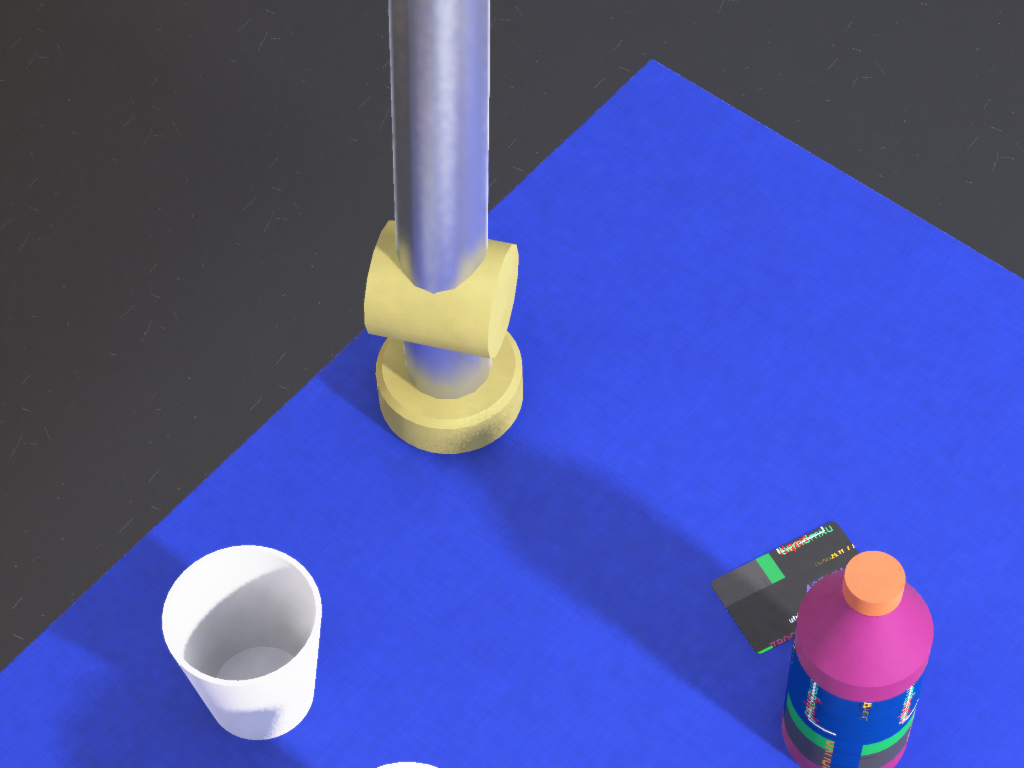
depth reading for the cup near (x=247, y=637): 1.33 metres
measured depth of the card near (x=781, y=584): 1.36 metres
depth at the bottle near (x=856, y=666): 1.19 metres
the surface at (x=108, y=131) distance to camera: 2.67 metres
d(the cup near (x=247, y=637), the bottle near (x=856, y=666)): 0.35 metres
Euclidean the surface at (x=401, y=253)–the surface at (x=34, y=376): 1.25 metres
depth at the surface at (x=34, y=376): 2.48 metres
